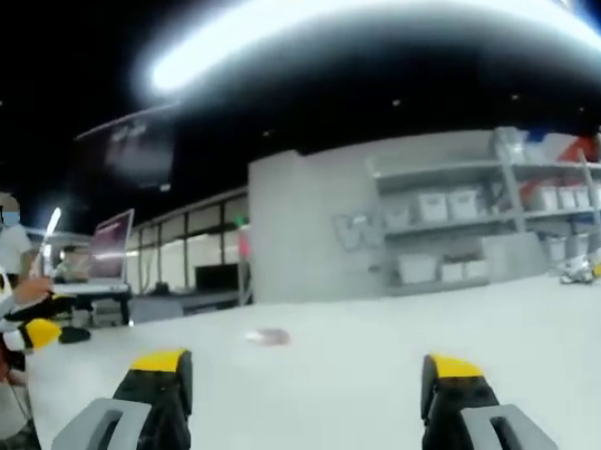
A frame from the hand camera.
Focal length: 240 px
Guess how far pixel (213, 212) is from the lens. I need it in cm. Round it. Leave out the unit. 408
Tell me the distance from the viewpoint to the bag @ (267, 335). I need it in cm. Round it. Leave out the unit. 47
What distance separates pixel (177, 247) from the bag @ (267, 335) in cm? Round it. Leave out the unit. 442
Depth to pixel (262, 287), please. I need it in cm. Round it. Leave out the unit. 290
